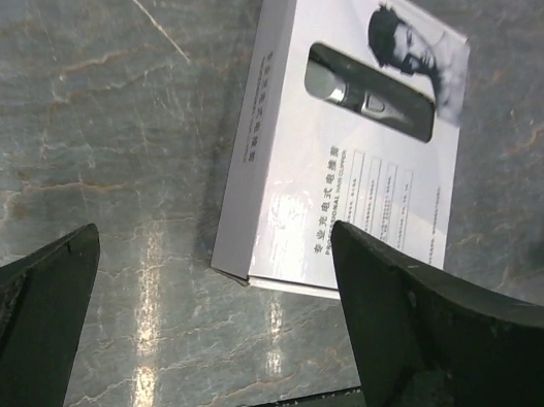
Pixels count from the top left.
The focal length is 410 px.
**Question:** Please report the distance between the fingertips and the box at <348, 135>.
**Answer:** About 21.6 cm.

